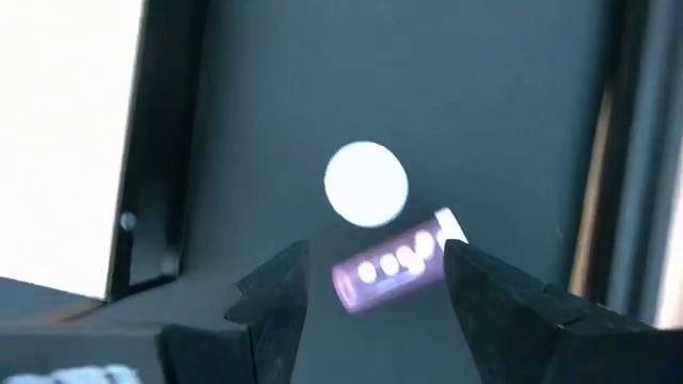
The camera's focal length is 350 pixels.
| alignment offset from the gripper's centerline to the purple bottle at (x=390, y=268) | 12 millimetres to the right, 35 millimetres down |
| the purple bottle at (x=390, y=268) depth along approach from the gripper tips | 45 millimetres |
